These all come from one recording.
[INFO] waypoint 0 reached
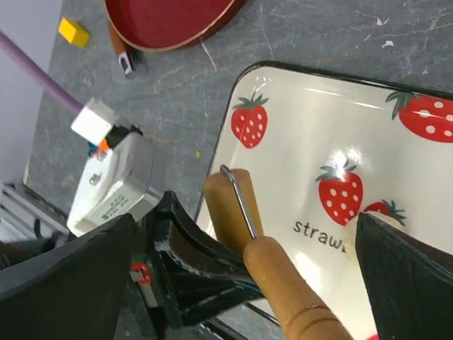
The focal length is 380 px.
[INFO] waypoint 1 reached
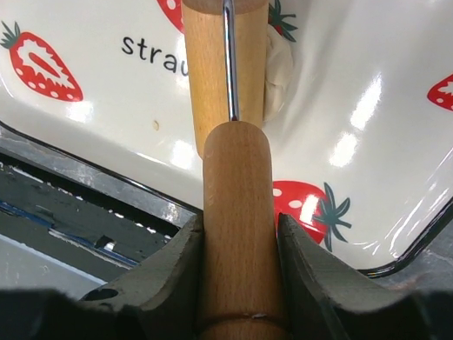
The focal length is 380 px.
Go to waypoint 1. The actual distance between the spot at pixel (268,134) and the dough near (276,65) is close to 0.057 m.
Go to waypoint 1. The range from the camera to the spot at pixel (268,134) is 0.245 m.
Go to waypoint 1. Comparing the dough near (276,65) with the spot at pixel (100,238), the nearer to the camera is the dough near (276,65).
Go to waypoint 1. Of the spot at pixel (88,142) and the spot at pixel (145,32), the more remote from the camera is the spot at pixel (88,142).
